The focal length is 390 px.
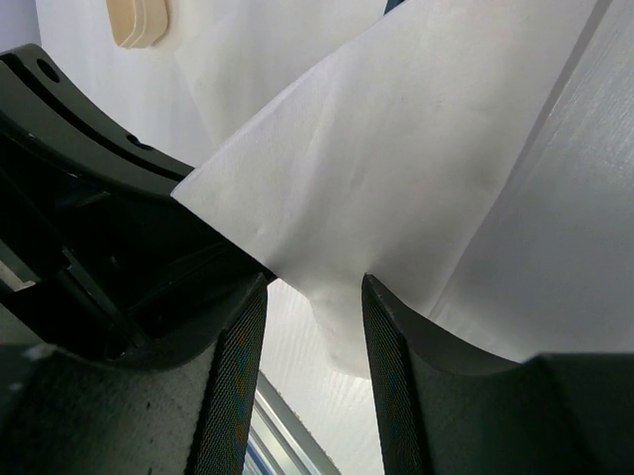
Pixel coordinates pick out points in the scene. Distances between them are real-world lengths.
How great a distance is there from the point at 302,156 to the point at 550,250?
0.081 metres

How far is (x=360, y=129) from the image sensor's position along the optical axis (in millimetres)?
129

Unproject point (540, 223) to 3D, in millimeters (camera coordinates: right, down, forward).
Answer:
(63, -4, 110)

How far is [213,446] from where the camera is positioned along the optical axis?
0.076 metres

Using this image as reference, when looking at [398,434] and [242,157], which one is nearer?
[398,434]

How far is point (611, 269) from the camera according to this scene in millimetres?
99

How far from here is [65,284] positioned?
0.114 metres

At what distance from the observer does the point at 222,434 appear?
8.2 cm

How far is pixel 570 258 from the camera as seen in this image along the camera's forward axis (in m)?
0.106

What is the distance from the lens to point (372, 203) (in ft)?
0.452

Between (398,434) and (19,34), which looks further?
(19,34)

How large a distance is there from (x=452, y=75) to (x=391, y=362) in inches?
3.27

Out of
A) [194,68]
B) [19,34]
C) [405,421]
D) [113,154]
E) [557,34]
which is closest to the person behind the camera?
[405,421]

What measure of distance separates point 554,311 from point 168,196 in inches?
4.75

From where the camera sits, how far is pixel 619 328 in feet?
0.331

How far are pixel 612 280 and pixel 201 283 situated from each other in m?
0.127

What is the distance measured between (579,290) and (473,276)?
0.100ft

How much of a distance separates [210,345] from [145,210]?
0.208ft

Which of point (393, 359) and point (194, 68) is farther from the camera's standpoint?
point (194, 68)

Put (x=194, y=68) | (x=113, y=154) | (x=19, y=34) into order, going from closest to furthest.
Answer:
(x=113, y=154)
(x=194, y=68)
(x=19, y=34)

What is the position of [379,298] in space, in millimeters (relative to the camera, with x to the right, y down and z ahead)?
(19, 18, 117)

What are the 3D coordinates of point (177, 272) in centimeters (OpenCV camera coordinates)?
(-4.8, 1.2, 13.5)

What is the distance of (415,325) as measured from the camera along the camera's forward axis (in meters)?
0.096
